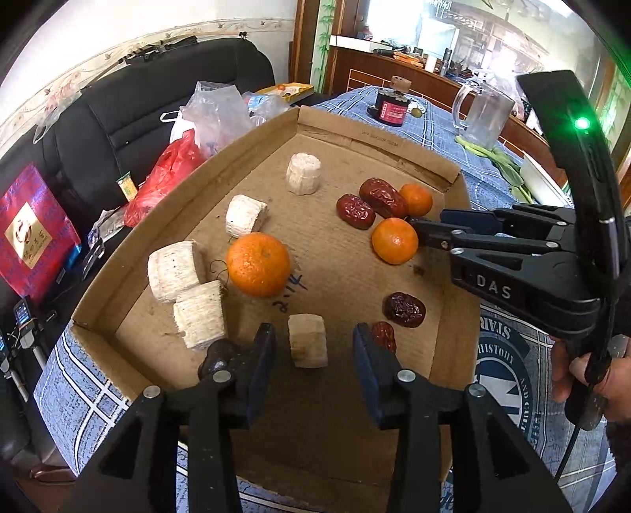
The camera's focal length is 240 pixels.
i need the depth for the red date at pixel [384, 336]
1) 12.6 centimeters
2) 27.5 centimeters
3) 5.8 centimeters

1

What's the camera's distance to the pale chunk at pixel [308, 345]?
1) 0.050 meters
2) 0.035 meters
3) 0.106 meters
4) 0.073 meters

3

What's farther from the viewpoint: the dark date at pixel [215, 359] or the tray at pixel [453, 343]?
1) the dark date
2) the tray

2

